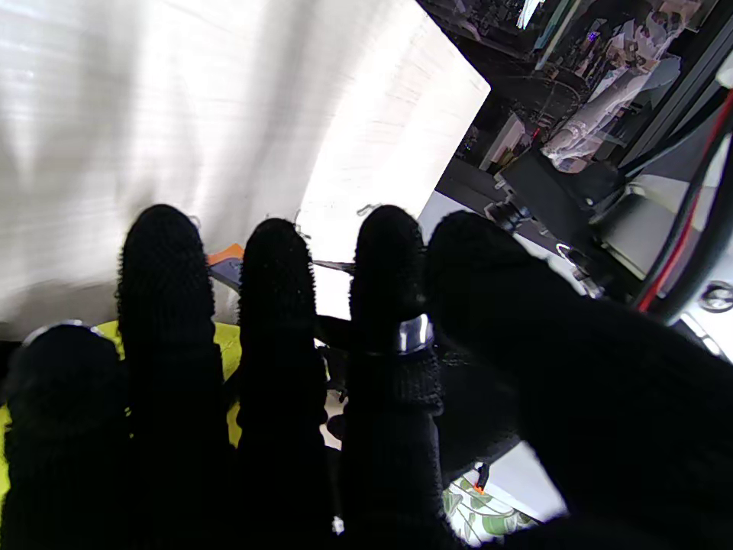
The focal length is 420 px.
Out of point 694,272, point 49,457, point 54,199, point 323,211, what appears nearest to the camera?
point 49,457

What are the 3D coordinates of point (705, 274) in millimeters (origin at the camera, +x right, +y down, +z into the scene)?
(109, 0, 151)

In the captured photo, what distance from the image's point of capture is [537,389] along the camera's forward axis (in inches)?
2.69

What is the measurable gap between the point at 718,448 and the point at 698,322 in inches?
5.39

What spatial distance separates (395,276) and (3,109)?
95mm

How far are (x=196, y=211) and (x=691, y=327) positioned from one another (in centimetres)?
19.3

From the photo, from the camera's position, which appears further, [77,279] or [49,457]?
[77,279]

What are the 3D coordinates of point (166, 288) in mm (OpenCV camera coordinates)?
(-39, 3, 76)

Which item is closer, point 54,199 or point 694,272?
point 54,199

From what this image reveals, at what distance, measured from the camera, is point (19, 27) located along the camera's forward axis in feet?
0.252

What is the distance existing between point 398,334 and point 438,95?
0.356 metres

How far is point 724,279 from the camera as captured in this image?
0.524ft

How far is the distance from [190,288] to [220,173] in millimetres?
100

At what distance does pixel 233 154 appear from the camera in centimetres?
16.6

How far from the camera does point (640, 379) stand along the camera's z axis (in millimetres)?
60

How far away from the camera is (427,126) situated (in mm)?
426

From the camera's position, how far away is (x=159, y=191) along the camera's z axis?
139 mm

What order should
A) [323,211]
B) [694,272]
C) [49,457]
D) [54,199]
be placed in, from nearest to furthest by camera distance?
[49,457]
[54,199]
[694,272]
[323,211]

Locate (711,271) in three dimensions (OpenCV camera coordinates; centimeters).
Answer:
(11.0, -0.1, 15.1)

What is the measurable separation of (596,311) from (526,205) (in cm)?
13.1

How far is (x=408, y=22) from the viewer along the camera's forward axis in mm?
251

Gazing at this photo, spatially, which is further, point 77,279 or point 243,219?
point 243,219

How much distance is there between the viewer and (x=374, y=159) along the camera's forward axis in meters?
0.335
